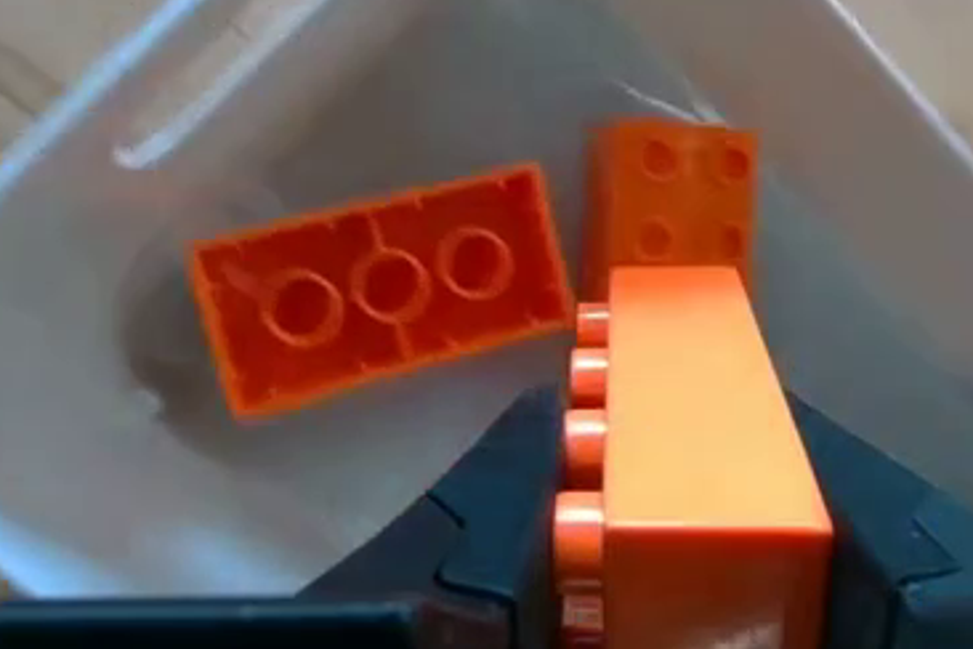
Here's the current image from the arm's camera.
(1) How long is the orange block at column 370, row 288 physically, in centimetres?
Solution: 6.4 centimeters
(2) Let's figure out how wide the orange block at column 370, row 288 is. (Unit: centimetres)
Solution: 3.2 centimeters
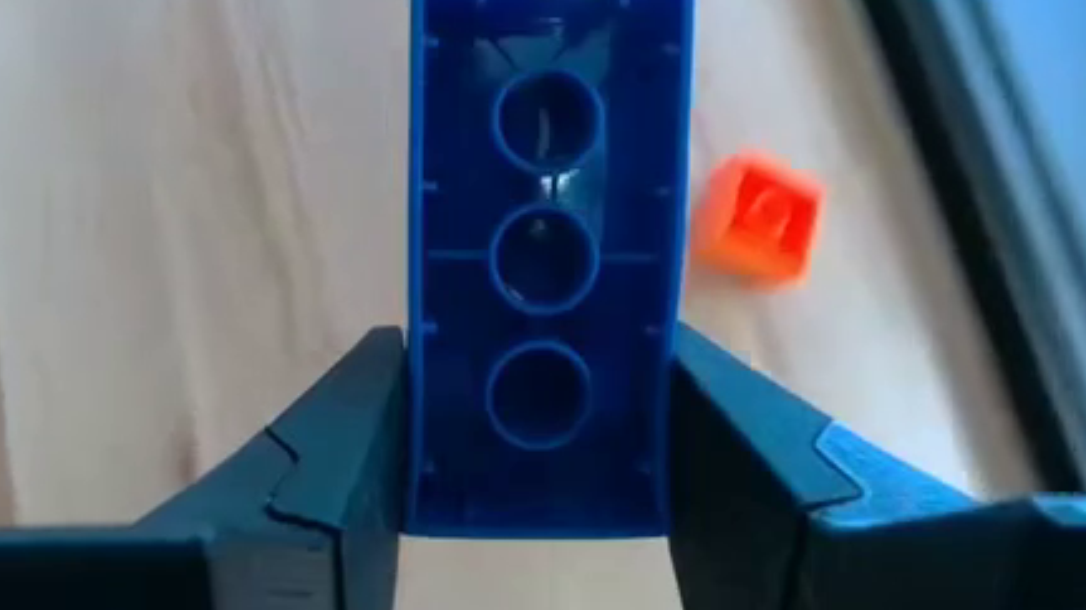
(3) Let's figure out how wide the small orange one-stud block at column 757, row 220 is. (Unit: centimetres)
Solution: 3.7 centimeters
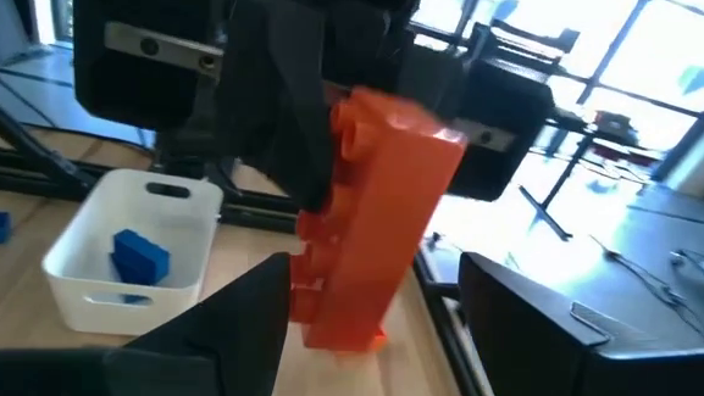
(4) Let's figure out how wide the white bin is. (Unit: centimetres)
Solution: 16.4 centimeters
